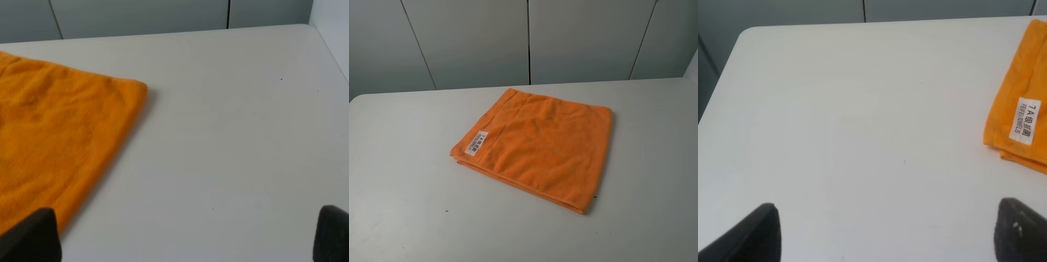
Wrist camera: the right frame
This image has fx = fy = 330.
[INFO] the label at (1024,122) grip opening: 28 mm
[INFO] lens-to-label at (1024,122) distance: 468 mm
